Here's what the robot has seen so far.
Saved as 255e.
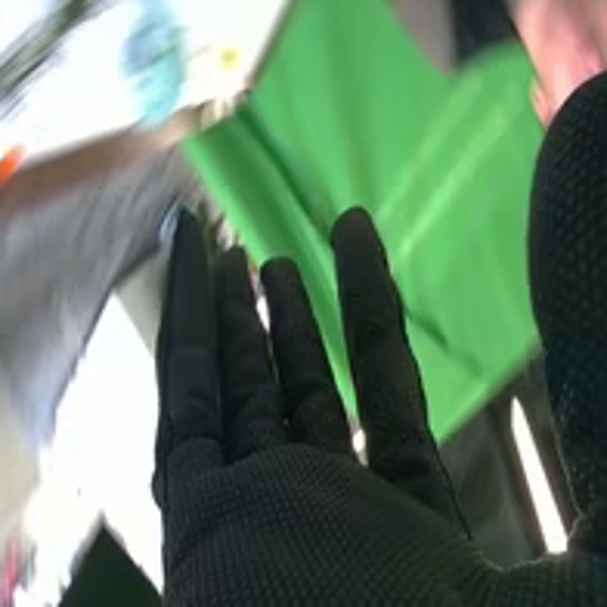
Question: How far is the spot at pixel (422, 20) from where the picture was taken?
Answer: ~76cm

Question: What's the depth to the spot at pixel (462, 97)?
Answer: ~125cm

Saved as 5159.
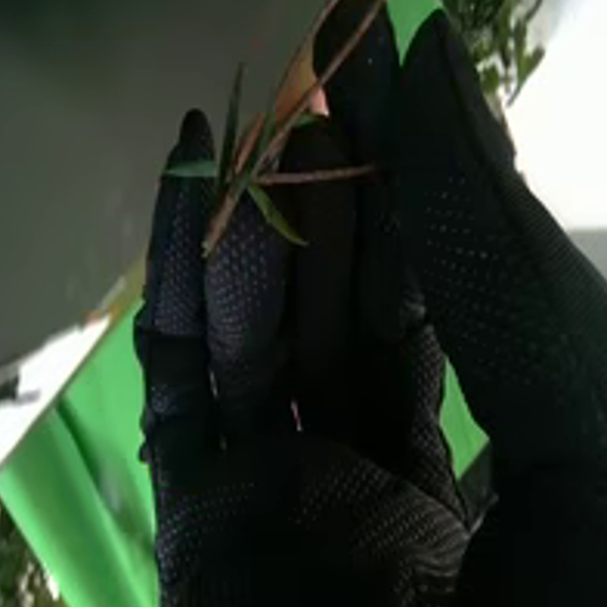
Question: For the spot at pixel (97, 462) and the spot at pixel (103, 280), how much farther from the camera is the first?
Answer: ~105cm

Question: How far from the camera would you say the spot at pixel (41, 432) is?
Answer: ~127cm

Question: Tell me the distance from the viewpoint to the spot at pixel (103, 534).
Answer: ~134cm

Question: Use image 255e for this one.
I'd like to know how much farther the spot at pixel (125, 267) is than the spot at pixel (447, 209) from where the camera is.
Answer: ~152cm

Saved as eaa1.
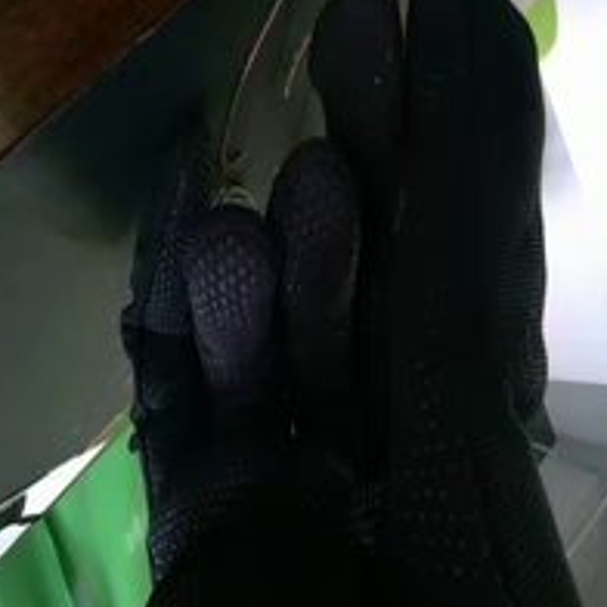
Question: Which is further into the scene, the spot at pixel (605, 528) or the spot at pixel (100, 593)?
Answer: the spot at pixel (605, 528)

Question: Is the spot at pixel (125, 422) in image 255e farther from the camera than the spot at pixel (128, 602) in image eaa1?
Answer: yes

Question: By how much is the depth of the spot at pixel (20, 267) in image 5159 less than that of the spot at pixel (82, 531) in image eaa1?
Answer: 112cm

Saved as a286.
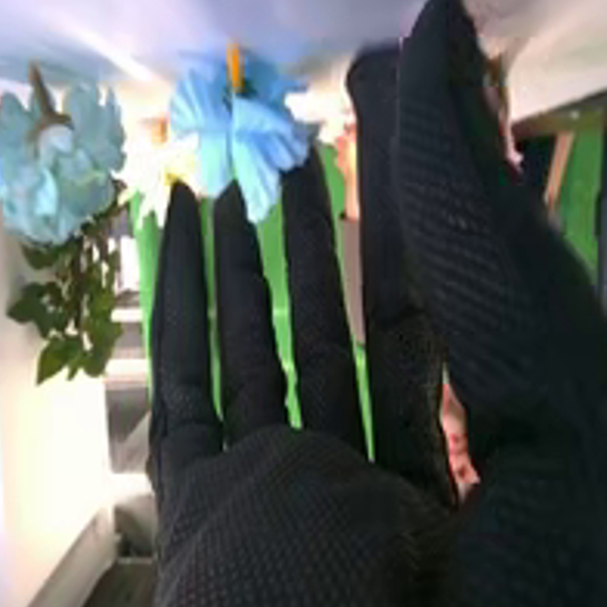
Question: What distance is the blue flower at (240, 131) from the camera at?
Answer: ~12cm

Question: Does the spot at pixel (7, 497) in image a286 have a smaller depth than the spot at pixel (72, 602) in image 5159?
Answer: no

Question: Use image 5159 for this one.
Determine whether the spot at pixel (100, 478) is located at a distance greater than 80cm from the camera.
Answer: yes

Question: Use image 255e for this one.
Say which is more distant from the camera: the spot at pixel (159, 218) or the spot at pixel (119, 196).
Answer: the spot at pixel (159, 218)

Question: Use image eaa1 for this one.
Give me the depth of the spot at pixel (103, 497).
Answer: ~130cm

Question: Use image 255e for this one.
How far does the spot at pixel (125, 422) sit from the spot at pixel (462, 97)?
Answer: ~280cm

